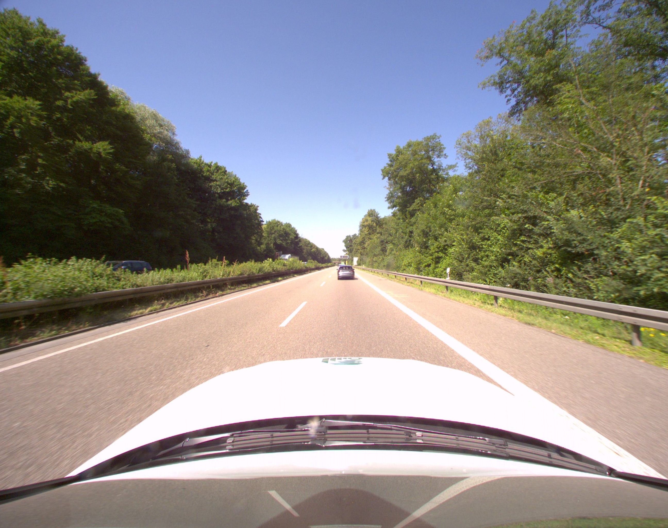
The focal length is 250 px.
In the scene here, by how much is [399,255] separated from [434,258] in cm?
1195

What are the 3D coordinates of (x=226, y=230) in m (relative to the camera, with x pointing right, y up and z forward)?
(-22.06, 6.24, 49.29)

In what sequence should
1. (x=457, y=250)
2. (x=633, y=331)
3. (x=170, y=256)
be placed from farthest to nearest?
1. (x=170, y=256)
2. (x=457, y=250)
3. (x=633, y=331)

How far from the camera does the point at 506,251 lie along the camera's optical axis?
34.6 ft

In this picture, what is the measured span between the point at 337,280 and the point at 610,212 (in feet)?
60.9

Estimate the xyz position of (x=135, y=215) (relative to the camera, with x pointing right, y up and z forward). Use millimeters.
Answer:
(-25422, 5736, 31208)

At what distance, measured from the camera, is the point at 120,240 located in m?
26.5

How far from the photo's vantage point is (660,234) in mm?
5702

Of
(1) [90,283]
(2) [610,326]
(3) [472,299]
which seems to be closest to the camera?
(2) [610,326]

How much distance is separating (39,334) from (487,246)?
1554 cm

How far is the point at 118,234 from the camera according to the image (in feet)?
85.8

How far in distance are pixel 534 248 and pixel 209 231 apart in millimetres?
55920

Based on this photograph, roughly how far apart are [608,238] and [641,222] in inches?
27.7

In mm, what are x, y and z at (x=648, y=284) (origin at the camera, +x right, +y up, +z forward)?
(6437, -449, 5193)

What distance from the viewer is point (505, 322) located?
6266 millimetres

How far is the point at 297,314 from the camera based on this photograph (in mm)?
7607

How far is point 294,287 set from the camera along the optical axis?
1660 cm

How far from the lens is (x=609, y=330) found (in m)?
5.45

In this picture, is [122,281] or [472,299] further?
[472,299]

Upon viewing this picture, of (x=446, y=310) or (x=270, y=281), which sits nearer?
(x=446, y=310)

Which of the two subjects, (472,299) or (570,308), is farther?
(472,299)

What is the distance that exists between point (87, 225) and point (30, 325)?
858 inches

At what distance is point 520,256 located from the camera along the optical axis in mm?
10383
